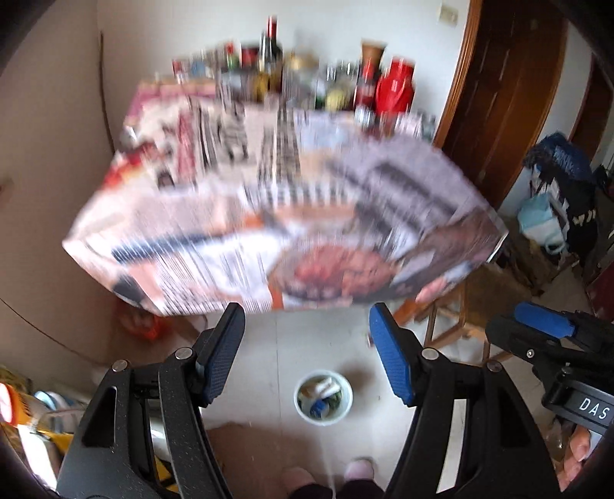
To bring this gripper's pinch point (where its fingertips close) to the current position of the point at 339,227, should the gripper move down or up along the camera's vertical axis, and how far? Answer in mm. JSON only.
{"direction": "up", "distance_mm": 59}

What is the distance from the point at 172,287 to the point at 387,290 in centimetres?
36.9

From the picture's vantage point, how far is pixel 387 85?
49.8 cm

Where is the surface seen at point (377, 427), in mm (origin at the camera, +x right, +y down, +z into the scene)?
(270, 697, 679)

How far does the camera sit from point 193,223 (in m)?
0.281

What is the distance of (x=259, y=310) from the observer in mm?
418

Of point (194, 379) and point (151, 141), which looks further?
point (151, 141)

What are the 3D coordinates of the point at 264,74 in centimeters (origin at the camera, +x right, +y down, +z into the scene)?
(-12.1, -48.7, 52.4)

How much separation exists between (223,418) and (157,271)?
2.338 ft

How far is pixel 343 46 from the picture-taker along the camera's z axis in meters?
0.624

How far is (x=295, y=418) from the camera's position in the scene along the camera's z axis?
70.1 cm

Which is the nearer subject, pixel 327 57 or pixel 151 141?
pixel 151 141

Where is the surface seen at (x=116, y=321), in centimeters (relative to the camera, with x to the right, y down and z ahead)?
(-86.4, 33.3, 75.6)

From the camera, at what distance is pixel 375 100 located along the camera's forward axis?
55.0cm

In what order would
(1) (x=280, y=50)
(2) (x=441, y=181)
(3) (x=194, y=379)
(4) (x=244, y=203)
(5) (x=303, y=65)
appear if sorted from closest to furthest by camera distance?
(3) (x=194, y=379) → (4) (x=244, y=203) → (2) (x=441, y=181) → (5) (x=303, y=65) → (1) (x=280, y=50)

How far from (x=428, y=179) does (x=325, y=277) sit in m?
0.273

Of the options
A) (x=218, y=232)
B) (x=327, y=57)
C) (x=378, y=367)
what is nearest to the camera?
(x=218, y=232)

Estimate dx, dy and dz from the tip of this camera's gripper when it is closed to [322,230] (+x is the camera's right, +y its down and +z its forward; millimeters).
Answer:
(19, -56, 156)

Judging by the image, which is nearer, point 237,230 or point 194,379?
point 194,379

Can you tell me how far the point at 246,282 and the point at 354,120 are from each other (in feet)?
1.637

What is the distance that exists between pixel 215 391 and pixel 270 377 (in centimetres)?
85.6

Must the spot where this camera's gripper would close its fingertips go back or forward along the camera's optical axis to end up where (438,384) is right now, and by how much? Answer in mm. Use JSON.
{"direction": "back", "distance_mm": 71}

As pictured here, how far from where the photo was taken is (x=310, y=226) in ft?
0.947

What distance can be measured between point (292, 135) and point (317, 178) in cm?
17.5

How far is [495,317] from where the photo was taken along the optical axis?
10.3cm

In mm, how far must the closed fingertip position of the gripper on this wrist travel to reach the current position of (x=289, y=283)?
218

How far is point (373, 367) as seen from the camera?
0.845 m
